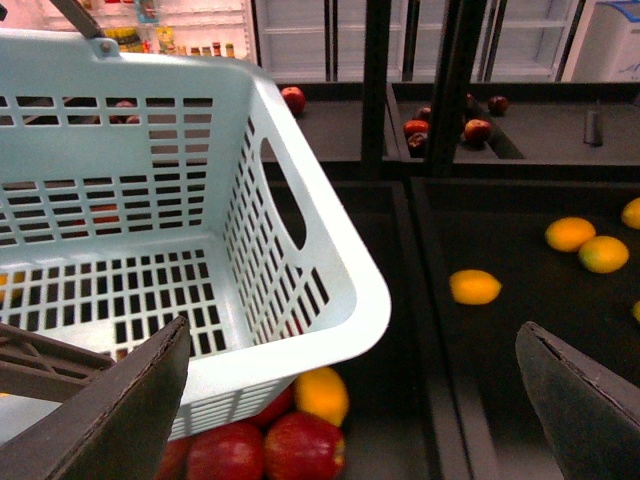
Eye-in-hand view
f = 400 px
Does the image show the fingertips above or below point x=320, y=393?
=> The fingertips appear above point x=320, y=393 in the image.
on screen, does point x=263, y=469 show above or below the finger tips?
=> In the shot, point x=263, y=469 is below the finger tips.
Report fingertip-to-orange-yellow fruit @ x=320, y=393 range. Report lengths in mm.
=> 307 mm away.
